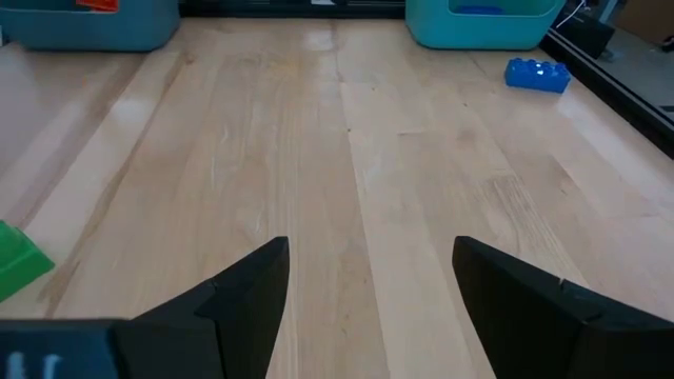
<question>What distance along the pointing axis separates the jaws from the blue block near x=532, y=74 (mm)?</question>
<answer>Approx. 307 mm.</answer>
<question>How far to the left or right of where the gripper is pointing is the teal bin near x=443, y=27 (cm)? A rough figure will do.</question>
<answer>Right by 12 cm.</answer>
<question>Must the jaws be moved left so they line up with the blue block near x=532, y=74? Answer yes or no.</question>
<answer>No.</answer>
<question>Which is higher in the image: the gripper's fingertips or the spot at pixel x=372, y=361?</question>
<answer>The gripper's fingertips.</answer>
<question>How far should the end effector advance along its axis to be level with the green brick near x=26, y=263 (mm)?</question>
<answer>Approx. 71 mm.</answer>
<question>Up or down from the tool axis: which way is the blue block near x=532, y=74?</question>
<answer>Up.</answer>
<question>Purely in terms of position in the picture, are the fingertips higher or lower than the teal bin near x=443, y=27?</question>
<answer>Lower.</answer>
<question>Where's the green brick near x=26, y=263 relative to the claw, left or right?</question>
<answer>Left.</answer>
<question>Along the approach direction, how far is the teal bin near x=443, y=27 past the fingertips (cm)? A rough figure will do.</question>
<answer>Approx. 38 cm.</answer>
